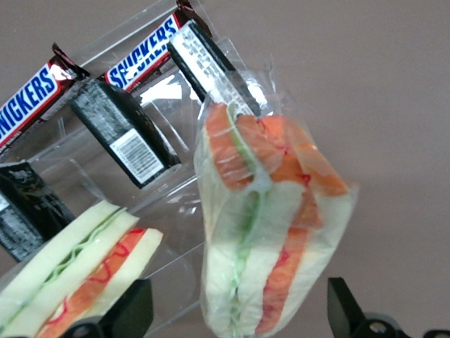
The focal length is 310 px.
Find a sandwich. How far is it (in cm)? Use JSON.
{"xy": [279, 204], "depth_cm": 10.8}
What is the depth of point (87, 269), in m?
0.17
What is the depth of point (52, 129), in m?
0.32
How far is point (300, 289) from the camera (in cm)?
14.9
